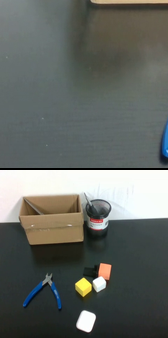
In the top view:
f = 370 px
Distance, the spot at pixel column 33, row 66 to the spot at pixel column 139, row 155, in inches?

~5.6 inches

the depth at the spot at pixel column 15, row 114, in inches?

Depth: 12.2 inches.

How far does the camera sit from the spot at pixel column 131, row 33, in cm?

43.1 centimetres, roughly.

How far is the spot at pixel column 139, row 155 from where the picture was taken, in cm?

About 28.6 centimetres from the camera.

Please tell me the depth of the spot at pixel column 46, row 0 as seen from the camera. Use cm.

Depth: 48.3 centimetres.

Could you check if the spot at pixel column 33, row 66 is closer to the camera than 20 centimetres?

No.

